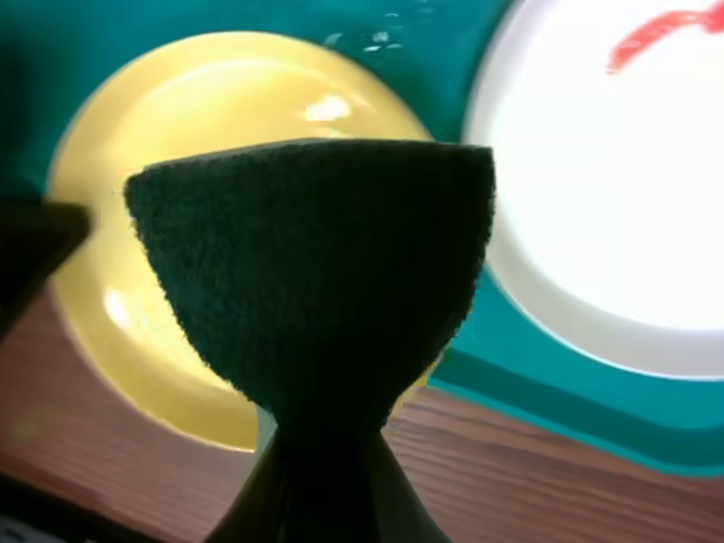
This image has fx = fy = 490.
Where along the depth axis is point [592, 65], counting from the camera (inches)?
Around 7.4 inches.
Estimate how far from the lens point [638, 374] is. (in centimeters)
Around 23.9 centimeters.
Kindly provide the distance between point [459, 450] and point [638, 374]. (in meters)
Around 0.098 meters.
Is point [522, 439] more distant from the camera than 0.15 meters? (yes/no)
Yes.
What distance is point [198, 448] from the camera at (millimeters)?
Around 303 millimeters.
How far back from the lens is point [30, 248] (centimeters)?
Around 19.3 centimeters.
